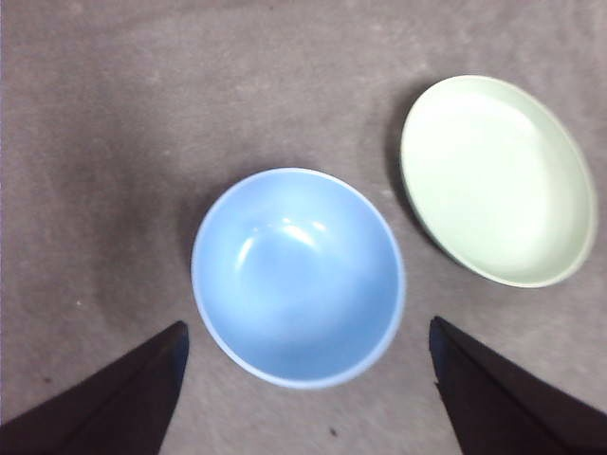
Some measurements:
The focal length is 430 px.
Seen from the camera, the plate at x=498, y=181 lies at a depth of 41 cm.
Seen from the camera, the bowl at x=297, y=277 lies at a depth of 32 cm.
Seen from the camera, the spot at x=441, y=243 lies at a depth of 34 cm.
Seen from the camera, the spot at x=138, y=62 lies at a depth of 33 cm.
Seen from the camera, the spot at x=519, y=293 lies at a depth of 38 cm.
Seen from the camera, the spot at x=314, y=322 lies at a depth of 31 cm.
